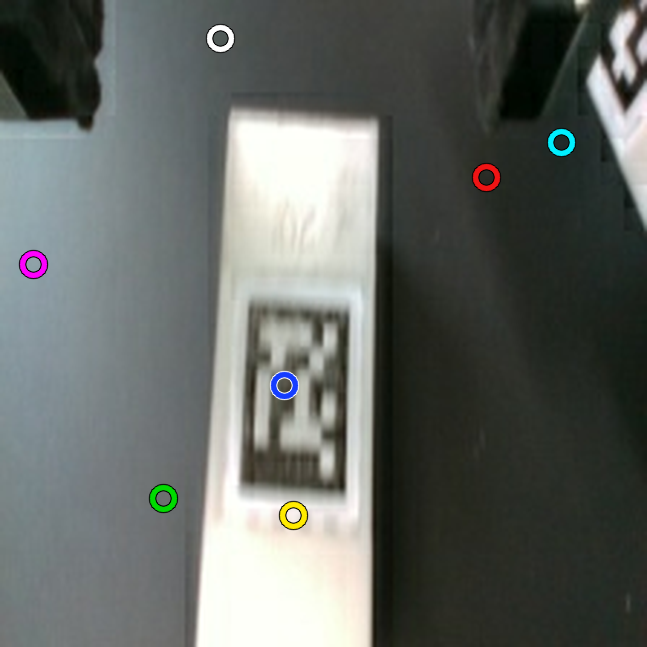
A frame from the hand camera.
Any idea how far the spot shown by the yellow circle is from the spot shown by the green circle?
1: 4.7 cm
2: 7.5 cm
1: 4.7 cm
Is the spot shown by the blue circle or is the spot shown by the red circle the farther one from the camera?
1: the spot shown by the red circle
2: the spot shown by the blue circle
1: the spot shown by the red circle
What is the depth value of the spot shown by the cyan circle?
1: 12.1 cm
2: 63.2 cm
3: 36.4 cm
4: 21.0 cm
1: 12.1 cm
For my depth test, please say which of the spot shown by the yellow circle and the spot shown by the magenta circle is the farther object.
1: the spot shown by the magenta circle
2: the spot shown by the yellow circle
1: the spot shown by the magenta circle
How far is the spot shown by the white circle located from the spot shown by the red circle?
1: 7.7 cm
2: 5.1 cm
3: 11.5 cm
1: 7.7 cm
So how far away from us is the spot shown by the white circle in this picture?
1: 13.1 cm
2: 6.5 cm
1: 13.1 cm
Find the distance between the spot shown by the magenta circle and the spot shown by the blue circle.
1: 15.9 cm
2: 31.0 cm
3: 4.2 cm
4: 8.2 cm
4: 8.2 cm
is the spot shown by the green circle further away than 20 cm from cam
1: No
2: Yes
1: No
